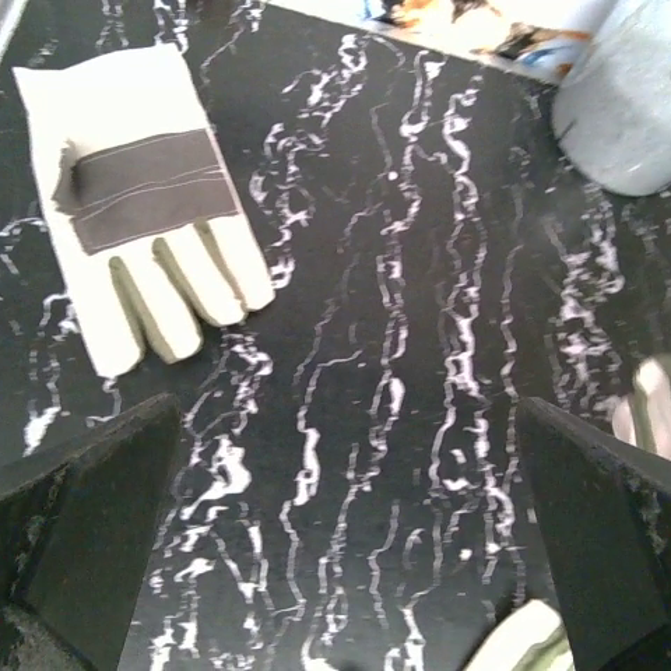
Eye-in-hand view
What's the glove at (151, 234)'s width in mm? A rough figure will do. Spell it out. One hundred thirty-four millimetres
